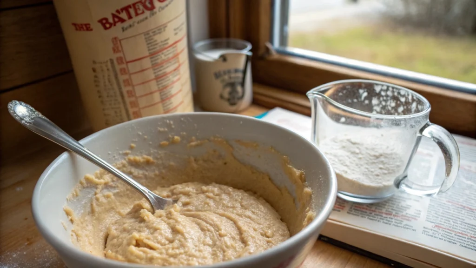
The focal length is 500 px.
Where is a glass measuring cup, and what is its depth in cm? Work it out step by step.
Location: (376, 138)
Edges: (306, 94), (452, 184)
Size in the image = sqrt((452 - 306)^2 + (184 - 94)^2) = 172 px
Actual size: about 15.2 cm
Distance = focal length * actual size / size in the image = 500 * 15.2 / 172 = 44.2 cm
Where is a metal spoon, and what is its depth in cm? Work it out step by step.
Location: (76, 148)
Edges: (8, 103), (166, 205)
Size in the image = sqrt((166 - 8)^2 + (205 - 103)^2) = 188 px
Actual size: about 14.4 cm
Distance = focal length * actual size / size in the image = 500 * 14.4 / 188 = 38.3 cm
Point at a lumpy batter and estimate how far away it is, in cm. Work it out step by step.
Location: (194, 209)
Edges: (70, 217), (308, 202)
Size in the image = sqrt((308 - 70)^2 + (217 - 202)^2) = 238 px
Actual size: about 19.1 cm
Distance = focal length * actual size / size in the image = 500 * 19.1 / 238 = 40.1 cm
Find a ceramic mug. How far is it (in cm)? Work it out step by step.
Location: (223, 75)
Edges: (220, 38), (227, 112)
Size in the image = sqrt((227 - 220)^2 + (112 - 38)^2) = 74 px
Actual size: about 8.5 cm
Distance = focal length * actual size / size in the image = 500 * 8.5 / 74 = 57.4 cm
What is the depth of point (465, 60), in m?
0.574
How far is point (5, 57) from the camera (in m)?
0.465
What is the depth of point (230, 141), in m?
0.437
